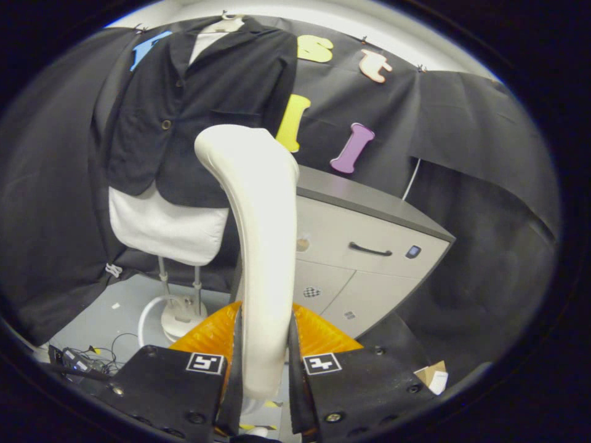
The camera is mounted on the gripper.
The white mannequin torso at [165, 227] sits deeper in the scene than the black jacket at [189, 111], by 9.0 cm.
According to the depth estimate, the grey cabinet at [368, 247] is 44.0 cm from the camera.
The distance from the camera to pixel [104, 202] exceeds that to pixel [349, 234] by 32.3 cm.
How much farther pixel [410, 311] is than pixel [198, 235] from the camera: 41.5 cm.
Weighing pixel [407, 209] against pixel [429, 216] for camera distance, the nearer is pixel [407, 209].
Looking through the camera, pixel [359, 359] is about 6.2 cm away.
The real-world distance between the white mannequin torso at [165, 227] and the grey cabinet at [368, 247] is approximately 48.8 cm.
